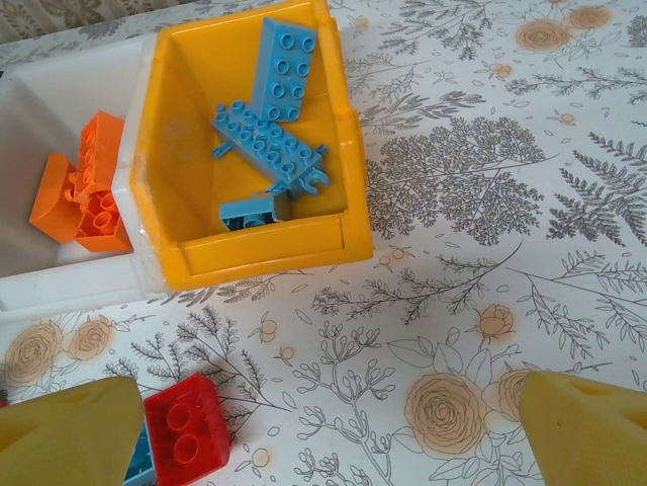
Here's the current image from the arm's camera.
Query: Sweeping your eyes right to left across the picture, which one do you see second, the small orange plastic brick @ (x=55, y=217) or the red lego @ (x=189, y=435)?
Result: the small orange plastic brick
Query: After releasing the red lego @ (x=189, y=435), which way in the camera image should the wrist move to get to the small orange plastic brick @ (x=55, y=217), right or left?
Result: left
